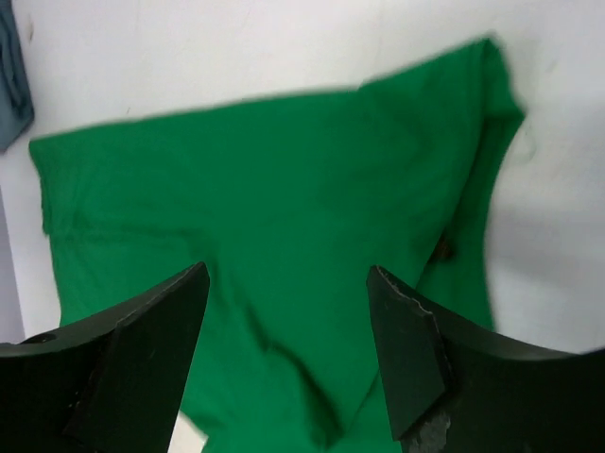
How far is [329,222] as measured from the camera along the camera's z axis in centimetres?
23.2

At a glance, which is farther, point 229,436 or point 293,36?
point 229,436

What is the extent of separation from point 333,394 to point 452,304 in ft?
0.36

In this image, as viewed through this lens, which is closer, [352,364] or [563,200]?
[563,200]

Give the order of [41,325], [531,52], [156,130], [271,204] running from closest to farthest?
1. [531,52]
2. [271,204]
3. [156,130]
4. [41,325]

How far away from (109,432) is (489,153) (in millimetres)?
180

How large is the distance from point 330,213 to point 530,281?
112 mm

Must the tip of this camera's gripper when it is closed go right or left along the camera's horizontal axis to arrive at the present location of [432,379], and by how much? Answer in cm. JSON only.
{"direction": "right", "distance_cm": 3.5}

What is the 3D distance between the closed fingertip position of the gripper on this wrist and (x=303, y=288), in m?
0.11

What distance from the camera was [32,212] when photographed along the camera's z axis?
604 millimetres

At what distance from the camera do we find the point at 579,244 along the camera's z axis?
0.16 metres

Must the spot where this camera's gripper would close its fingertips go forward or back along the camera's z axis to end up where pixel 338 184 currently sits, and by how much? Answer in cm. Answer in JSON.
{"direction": "forward", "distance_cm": 7.2}

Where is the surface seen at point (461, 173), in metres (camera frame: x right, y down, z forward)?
(0.077, -0.029, 0.178)

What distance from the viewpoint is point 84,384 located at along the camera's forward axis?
0.07m

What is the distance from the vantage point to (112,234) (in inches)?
16.70

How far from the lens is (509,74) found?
0.16 metres

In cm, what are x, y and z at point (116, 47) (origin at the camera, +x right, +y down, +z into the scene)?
(-18.4, -18.3, 36.3)

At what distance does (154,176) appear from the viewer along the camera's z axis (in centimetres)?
35.0

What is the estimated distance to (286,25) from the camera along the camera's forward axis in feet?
0.77

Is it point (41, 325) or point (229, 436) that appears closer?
point (229, 436)

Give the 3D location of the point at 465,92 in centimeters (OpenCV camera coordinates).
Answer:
(7.4, -6.3, 16.7)

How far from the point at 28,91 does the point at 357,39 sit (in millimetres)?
528

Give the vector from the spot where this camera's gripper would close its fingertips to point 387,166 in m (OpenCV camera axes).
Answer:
(0.051, -0.052, 0.048)

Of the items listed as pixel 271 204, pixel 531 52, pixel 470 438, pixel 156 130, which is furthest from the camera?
pixel 156 130

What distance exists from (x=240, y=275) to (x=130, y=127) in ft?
0.65

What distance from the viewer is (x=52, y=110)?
484 mm

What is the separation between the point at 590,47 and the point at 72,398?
0.664 ft
